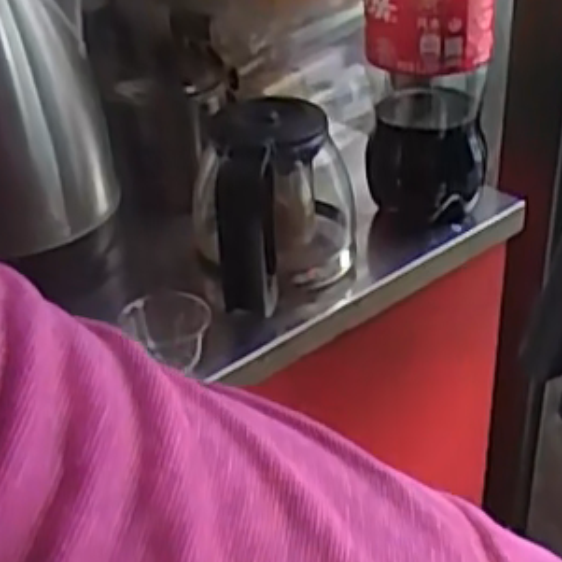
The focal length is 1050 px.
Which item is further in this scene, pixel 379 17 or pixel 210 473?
pixel 379 17

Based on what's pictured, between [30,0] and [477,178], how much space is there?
0.336 metres

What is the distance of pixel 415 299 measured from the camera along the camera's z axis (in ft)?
2.502

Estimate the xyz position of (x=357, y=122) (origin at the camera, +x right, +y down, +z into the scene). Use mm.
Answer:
(63, -130, 868)

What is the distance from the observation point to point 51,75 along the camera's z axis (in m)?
0.640

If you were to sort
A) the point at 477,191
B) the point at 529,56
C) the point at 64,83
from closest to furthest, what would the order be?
the point at 64,83
the point at 477,191
the point at 529,56

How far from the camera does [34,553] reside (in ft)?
0.471

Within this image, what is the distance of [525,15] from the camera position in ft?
3.283

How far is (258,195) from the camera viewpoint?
0.604m

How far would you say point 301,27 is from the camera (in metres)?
0.742

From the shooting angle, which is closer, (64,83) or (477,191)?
(64,83)

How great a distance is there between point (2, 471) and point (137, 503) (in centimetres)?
2.0

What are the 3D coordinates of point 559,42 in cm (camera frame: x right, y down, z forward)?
(27.1, -23.2, 102.4)

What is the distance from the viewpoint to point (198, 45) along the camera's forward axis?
0.776 m

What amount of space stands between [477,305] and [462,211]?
73 mm

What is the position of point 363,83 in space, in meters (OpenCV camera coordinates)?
(0.066, -0.158, 0.847)

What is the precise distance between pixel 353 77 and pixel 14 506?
2.400ft

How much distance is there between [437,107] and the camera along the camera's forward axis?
822 mm

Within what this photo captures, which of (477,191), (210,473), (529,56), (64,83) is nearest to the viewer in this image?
(210,473)

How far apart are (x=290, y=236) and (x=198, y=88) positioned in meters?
0.136

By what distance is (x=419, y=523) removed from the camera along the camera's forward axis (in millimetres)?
171

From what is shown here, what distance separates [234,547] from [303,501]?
0.051 feet
